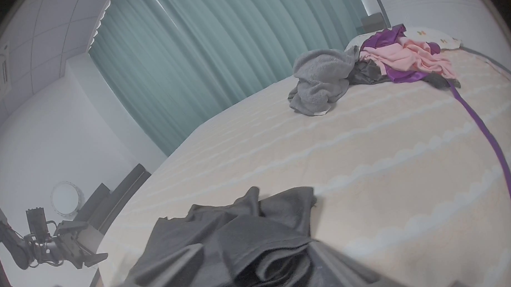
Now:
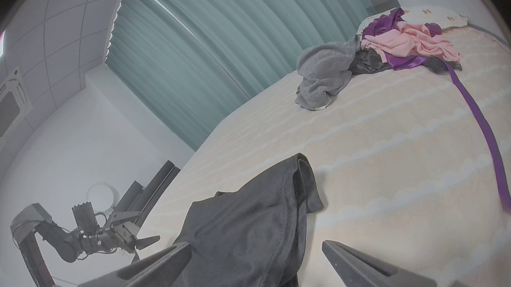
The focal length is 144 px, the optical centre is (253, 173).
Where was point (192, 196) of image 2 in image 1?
[162, 207]
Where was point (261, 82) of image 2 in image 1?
[244, 90]
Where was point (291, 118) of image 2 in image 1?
[284, 122]
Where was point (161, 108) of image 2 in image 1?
[137, 106]
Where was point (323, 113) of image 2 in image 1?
[324, 118]
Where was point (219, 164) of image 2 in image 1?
[195, 170]
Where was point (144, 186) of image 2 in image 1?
[111, 190]
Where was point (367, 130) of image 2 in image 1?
[384, 138]
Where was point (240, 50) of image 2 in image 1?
[227, 55]
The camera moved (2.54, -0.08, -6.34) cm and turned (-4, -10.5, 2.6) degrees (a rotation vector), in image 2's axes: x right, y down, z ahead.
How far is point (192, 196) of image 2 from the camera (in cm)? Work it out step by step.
Same point in image 1: (162, 207)
Lens distortion: too large to triangulate
Estimated depth ≈ 47.2 cm
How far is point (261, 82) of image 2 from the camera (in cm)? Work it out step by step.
Same point in image 1: (244, 90)
Lens distortion: too large to triangulate
Estimated depth ≈ 143.9 cm
